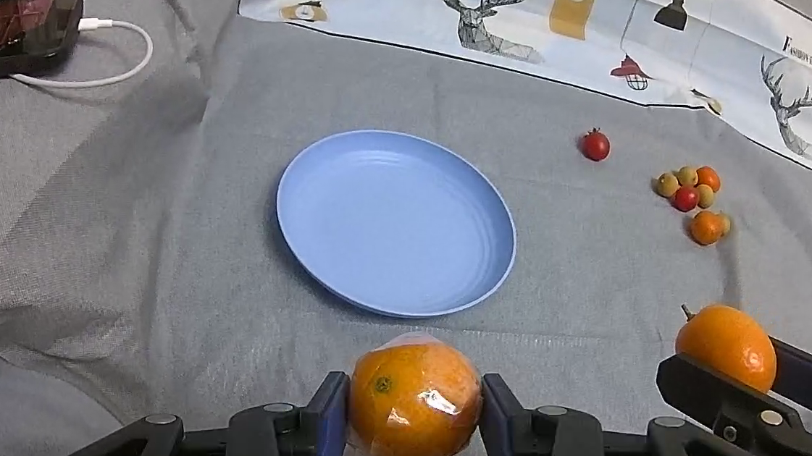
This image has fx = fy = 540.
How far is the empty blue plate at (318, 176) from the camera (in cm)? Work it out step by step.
Physical size ≈ 19.4 cm
Opposite edges: (276, 209), (516, 240)
Size in the image = √((516 − 276)² + (240 − 209)²) = 242 px
Depth = focal length × physical size / size in the image = 540 × 19.4 / 242 = 43.3 cm
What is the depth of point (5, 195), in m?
0.21
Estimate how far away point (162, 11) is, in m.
0.35
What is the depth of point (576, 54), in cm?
72.1
